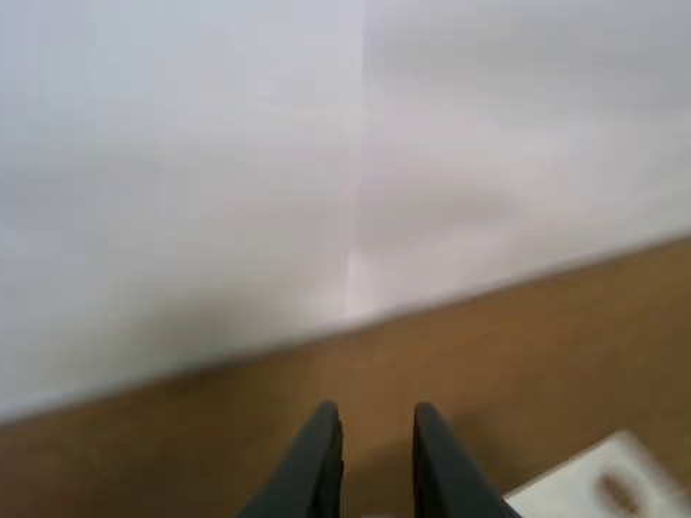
The camera sees pixel (32, 180) at a depth of 188 mm.
The distance from the camera to pixel (77, 383) is 266 mm.
Along the camera's viewing axis, pixel (529, 229) is 310 mm out.
The range from the camera to pixel (123, 66) is 172 mm.
The distance from pixel (66, 252) to pixel (123, 66) is 88 mm.
In camera coordinates, pixel (585, 331) has a depth of 321 mm.
Pixel (66, 252) is at a depth of 212 mm.
Pixel (229, 251) is at a depth of 240 mm.
